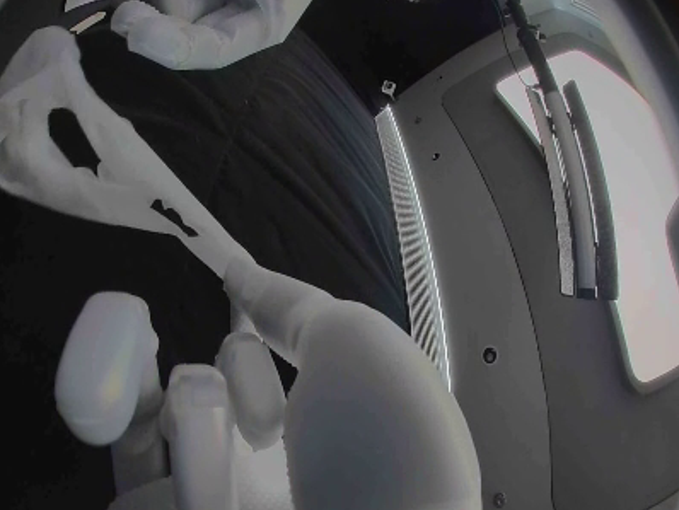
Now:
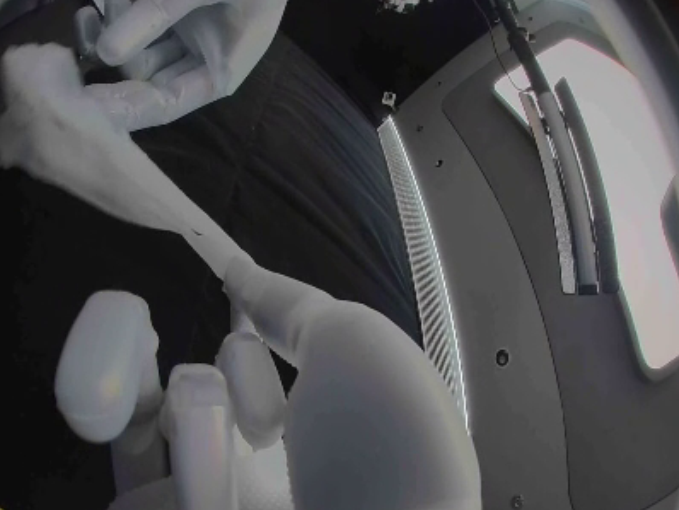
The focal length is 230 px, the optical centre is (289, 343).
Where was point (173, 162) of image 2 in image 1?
[159, 131]
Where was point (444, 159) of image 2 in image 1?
[441, 153]
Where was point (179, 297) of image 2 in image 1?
[159, 273]
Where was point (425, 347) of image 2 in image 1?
[414, 339]
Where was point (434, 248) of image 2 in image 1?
[426, 240]
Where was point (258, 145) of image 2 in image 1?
[251, 120]
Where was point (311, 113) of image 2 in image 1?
[308, 93]
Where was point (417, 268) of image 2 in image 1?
[408, 259]
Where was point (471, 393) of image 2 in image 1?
[457, 387]
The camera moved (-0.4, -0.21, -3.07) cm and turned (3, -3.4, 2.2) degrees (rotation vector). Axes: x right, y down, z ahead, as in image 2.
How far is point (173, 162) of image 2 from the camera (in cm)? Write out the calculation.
In image 1: (159, 131)
Lens distortion: too large to triangulate
Depth ≈ 54.6 cm
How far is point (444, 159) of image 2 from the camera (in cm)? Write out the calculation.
In image 1: (441, 153)
Lens distortion: too large to triangulate
Depth ≈ 138.9 cm
